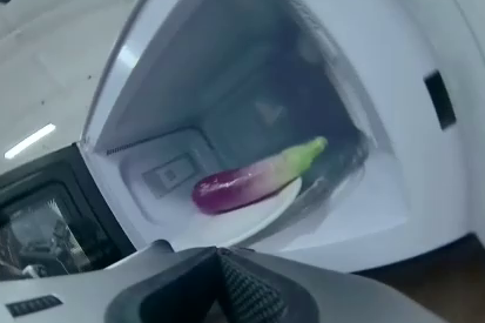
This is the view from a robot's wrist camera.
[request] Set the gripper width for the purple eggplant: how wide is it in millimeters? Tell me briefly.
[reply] The purple eggplant has a width of 33 millimeters.
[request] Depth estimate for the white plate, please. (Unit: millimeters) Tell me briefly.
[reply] The camera is separated from the white plate by 151 millimeters.
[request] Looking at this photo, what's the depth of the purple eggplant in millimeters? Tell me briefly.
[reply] From the lens, the purple eggplant is about 178 millimeters away.
